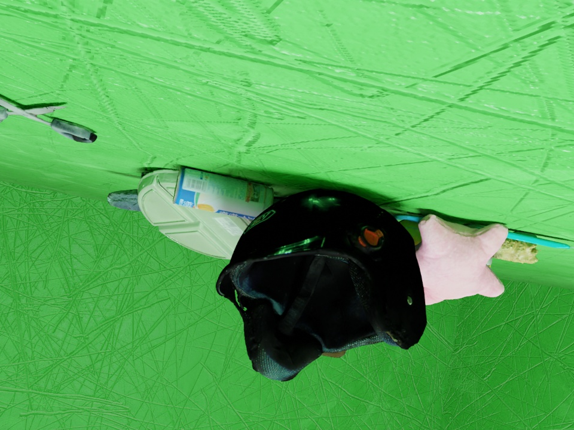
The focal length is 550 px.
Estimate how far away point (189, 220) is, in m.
0.877
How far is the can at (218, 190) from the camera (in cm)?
77.0
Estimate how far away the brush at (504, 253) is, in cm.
82.8
